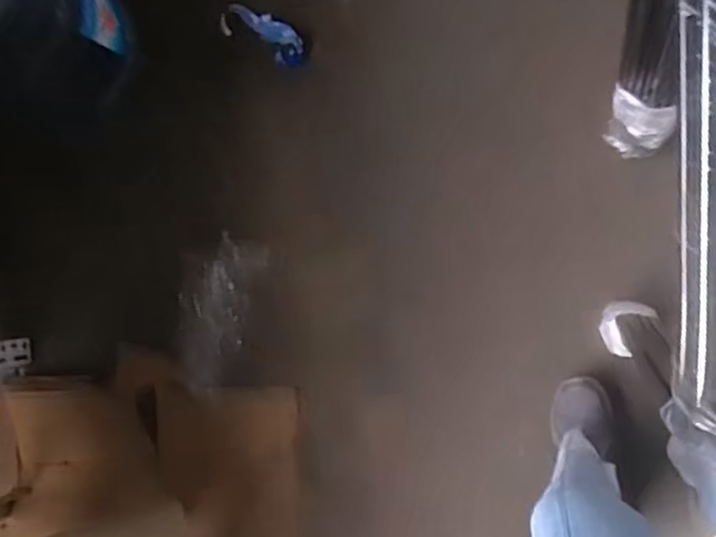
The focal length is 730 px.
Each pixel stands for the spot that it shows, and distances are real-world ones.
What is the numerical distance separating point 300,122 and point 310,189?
0.388 feet

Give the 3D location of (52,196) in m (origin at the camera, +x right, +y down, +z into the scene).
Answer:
(-0.511, -0.117, 1.324)

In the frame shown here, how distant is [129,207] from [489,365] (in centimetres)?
70.3

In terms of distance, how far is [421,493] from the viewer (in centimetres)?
126.0

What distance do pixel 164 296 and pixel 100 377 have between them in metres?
0.186

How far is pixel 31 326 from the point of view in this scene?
53.63 inches

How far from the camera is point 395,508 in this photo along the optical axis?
1261 mm

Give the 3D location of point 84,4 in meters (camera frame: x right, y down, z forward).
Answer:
(-0.411, -0.400, 1.210)

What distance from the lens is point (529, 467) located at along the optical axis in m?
1.200

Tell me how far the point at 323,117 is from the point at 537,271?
45.4cm

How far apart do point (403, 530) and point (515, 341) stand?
1.275 feet

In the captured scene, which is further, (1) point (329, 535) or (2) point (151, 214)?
(2) point (151, 214)

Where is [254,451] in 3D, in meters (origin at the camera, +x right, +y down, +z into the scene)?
(-0.178, 0.326, 1.293)

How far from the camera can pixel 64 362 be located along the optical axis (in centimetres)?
136.1

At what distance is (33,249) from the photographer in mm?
1314

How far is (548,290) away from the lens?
1201mm

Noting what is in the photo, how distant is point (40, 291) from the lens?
1332 millimetres

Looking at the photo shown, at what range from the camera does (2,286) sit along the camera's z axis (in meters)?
1.296

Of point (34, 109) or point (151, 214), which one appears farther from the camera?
point (151, 214)

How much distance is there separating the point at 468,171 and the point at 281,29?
39.2 centimetres
